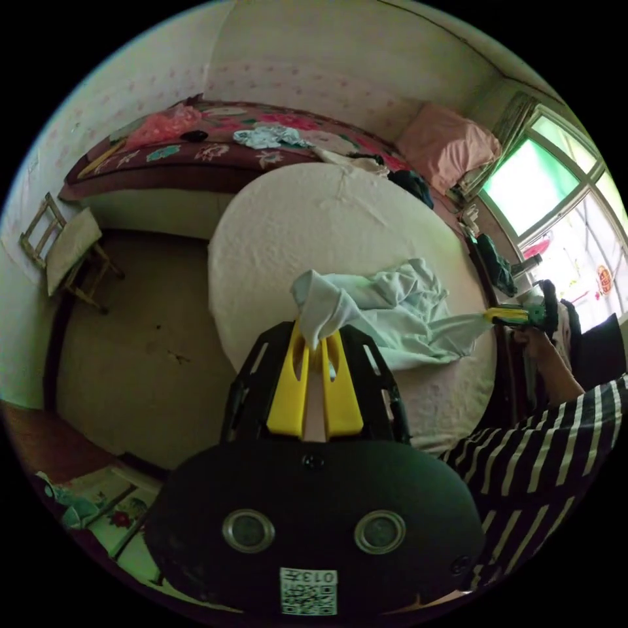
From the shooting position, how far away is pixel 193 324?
811 millimetres

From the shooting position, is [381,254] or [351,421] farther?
[381,254]

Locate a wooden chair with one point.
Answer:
(62, 248)

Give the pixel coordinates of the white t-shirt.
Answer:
(399, 314)

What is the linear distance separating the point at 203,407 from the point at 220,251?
77.9cm

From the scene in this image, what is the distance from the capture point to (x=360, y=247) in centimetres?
36.9

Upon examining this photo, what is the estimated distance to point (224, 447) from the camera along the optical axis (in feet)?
0.154

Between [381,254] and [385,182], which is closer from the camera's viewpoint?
[381,254]

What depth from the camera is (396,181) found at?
656mm

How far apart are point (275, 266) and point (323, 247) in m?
0.106

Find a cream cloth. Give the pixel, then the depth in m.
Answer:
[327, 222], 0.365 m

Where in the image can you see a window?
(543, 183)

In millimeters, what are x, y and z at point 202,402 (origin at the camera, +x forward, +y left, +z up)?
(711, 544, -392)

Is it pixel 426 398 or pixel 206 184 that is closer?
pixel 426 398

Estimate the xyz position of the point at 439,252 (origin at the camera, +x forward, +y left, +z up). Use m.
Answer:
(0.497, -0.395, 0.215)

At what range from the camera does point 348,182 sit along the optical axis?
476 millimetres

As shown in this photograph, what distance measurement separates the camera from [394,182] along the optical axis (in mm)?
659

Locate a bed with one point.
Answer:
(216, 144)

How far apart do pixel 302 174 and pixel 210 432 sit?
3.512ft

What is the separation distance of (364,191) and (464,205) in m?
1.319

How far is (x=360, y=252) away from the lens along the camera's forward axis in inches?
14.39

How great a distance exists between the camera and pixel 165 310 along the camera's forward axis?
0.777 meters
